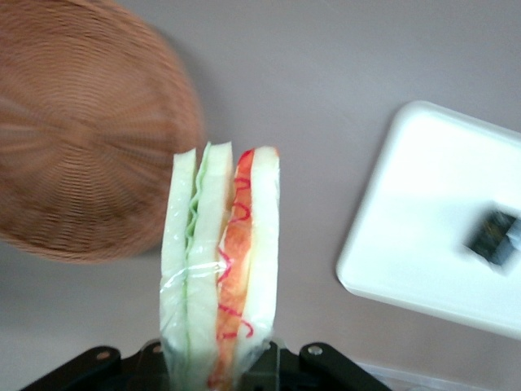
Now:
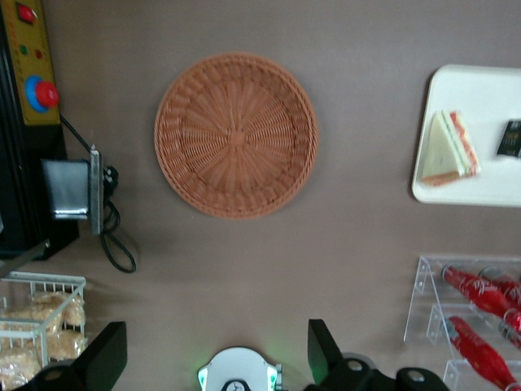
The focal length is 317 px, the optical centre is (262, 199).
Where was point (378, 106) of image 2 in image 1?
[311, 137]
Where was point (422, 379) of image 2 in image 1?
on the gripper
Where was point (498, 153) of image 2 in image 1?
[469, 248]
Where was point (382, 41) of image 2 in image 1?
[335, 39]
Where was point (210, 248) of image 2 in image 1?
[23, 288]
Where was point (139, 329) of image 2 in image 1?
out of view
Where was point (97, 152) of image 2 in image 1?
out of view
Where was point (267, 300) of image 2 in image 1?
hidden
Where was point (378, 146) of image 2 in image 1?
[300, 196]
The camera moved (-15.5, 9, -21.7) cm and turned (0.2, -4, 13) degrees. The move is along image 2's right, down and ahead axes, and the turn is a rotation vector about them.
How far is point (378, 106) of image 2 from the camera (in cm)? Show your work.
Same point in image 1: (311, 137)
Lens distortion: small
With the camera's turn undone = (311, 137) rotated by (-0.2, 4, -13) degrees = (318, 125)
Parallax in x = 318 - 378 = -60 px
Pixels from centre = 318 - 262 = 56 px
Depth = (focal length * move right - pixels from centre * move ahead) / parallax = (317 * (-15.5) - 56 * (-21.7)) / (-60) = (-4913.5 - (-1215.2)) / (-60) = -3698.3 / (-60) = 61.6 cm
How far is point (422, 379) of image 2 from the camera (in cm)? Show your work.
Same point in image 1: it moves with the camera, so can't triangulate
Depth by eye: about 9.4 cm
